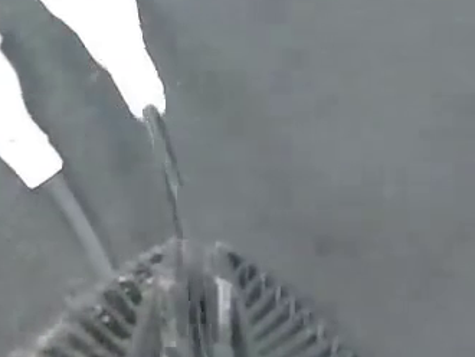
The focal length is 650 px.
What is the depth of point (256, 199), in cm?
20.5
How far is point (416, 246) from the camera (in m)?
0.23
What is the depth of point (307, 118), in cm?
20.5
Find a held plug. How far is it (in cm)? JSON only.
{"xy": [89, 5], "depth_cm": 18.0}
